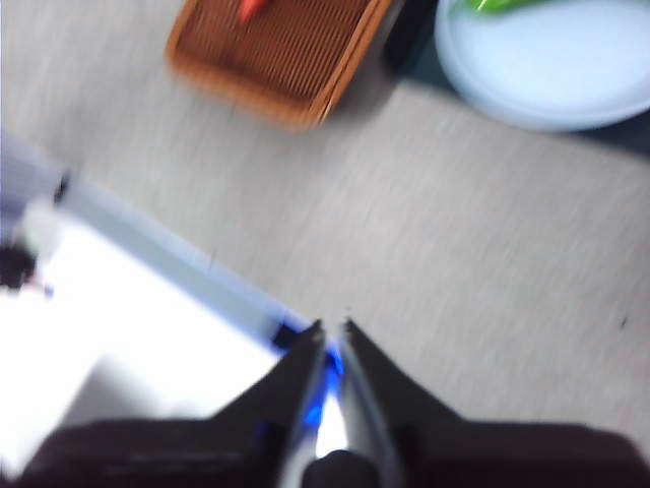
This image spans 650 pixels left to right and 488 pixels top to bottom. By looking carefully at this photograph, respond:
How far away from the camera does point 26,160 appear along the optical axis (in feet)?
1.823

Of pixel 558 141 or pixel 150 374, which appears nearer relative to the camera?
pixel 558 141

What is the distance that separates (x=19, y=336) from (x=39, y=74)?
1.071 feet

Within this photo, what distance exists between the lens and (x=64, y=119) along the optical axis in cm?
55.3

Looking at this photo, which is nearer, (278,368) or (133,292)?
(278,368)

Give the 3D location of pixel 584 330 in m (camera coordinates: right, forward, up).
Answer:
(0.178, 0.327, -0.063)

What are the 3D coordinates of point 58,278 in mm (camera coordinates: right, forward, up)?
(-304, 509, -39)

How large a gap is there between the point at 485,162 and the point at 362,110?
0.121m

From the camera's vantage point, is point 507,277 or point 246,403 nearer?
point 246,403

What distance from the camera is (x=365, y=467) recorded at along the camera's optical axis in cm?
8.1

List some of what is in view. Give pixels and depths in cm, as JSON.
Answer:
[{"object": "plate", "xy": [569, 71], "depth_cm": 35.7}]

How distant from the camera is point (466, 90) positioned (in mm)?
386

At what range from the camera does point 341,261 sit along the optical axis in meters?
0.400

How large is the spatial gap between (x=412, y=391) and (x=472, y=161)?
31.7 cm

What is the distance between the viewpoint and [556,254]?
1.118ft

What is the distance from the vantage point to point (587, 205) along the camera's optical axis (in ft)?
1.114

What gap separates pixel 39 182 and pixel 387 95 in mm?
420

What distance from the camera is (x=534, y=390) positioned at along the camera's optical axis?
331 mm
